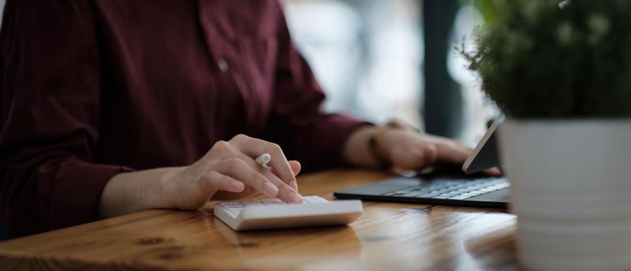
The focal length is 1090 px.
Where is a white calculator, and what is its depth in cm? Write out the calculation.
Position in the image: (287, 213)
Edges: (216, 214), (361, 211)
Size in pixels = sqrt((361 - 216)**2 + (214 - 211)**2) = 145 px
Physical size ~ 15.1 cm
Depth = focal length * physical size / size in pixels = 1090 * 15.1 / 145 = 113.5 cm
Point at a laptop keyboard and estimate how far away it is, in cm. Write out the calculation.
Position in the image: (451, 189)
Edges: (383, 195), (509, 184)
Size in pixels = sqrt((509 - 383)**2 + (195 - 184)**2) = 126 px
Physical size ~ 16.0 cm
Depth = focal length * physical size / size in pixels = 1090 * 16.0 / 126 = 138.4 cm
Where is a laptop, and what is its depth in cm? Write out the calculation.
Position in the image: (446, 183)
Edges: (336, 197), (503, 176)
Size in pixels = sqrt((503 - 336)**2 + (197 - 176)**2) = 168 px
Physical size ~ 21.4 cm
Depth = focal length * physical size / size in pixels = 1090 * 21.4 / 168 = 138.8 cm
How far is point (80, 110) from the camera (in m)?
1.47
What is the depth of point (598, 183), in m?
0.95
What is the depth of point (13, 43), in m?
1.48
